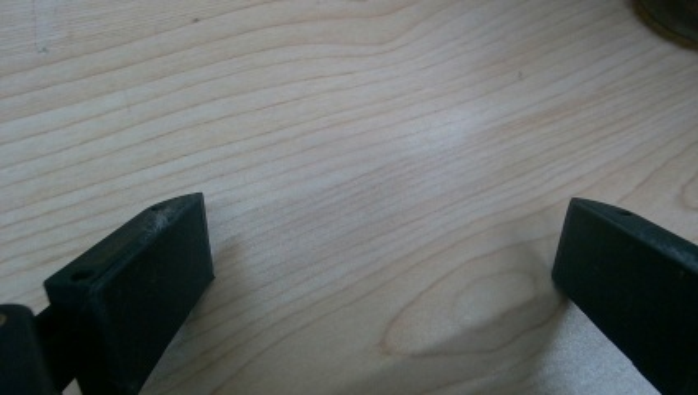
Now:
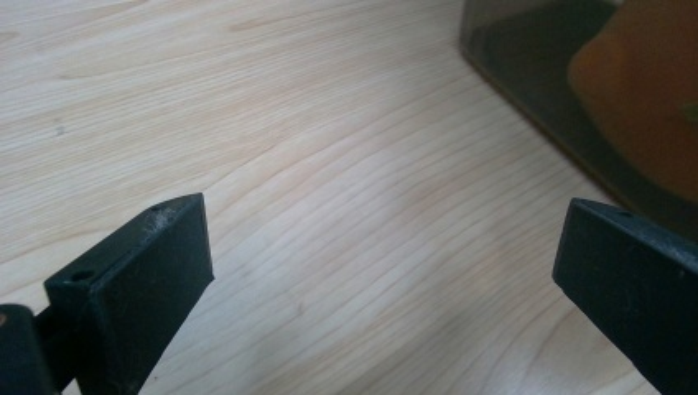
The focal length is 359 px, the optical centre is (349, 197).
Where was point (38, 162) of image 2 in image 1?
out of view
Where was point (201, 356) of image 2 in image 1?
[428, 100]
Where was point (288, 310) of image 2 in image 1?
[507, 76]
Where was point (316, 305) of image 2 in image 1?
[534, 76]
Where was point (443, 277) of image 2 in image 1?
[663, 68]
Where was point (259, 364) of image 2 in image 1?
[485, 113]
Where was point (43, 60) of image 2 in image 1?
out of view
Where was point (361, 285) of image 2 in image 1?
[577, 66]
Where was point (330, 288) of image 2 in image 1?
[546, 65]
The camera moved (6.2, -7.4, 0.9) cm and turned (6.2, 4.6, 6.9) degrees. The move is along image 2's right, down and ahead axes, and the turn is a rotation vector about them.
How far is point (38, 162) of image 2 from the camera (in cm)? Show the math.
In image 1: out of view, so can't triangulate
Depth by eye: about 15.6 cm
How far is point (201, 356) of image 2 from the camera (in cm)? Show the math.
In image 1: (428, 100)
Lens distortion: small
Corrected for the turn = (428, 100) rotated by (-6.2, -4.6, -6.9) degrees = (387, 135)
Shift in y = 135 - 356 = -221 px
Pixels from centre = 135 - 197 = -62 px
Depth = (focal length * move down - pixels from centre * move ahead) / shift = (359 * (-7.4) - (-62) * 0.9) / (-221) = (-2656.6 - (-55.8)) / (-221) = -2600.8 / (-221) = 11.8 cm
